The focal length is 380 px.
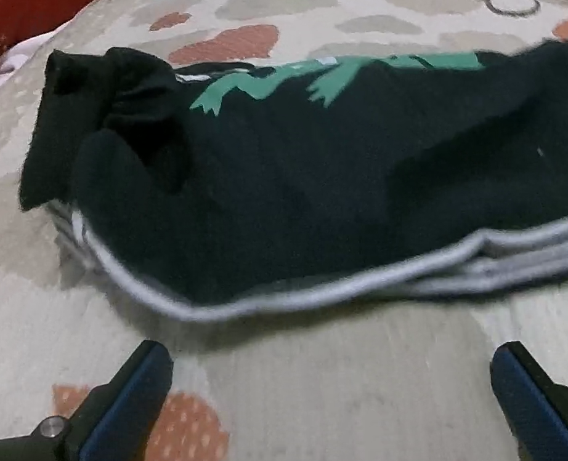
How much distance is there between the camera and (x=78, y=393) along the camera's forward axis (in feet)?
0.322

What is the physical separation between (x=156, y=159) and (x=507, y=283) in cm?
13.3

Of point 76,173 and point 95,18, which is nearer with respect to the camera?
point 76,173

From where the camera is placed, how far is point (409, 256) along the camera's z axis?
10.6cm

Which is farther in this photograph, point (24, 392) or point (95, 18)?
point (95, 18)

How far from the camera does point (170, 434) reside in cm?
8.9

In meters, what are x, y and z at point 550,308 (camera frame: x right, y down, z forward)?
(0.085, 0.026, 0.098)

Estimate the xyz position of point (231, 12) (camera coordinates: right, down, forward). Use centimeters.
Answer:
(-5.7, -21.5, 32.9)

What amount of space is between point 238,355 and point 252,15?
1.053 ft

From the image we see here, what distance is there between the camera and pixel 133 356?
0.307 feet

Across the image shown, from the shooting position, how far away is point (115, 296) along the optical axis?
123 mm

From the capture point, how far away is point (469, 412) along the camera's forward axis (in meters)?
0.083

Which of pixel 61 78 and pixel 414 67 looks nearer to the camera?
pixel 61 78

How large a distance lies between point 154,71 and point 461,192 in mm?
133

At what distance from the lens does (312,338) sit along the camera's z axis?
105mm

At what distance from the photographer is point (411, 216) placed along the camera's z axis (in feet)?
0.366

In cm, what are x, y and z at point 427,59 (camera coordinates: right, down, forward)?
(7.4, -9.2, 17.5)

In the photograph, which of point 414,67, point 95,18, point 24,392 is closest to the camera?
point 24,392

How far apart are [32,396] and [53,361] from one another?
1.5 cm

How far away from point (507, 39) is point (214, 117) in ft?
0.800

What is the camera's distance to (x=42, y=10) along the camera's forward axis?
1.410 ft

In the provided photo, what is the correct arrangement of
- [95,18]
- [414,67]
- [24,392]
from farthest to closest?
[95,18] → [414,67] → [24,392]
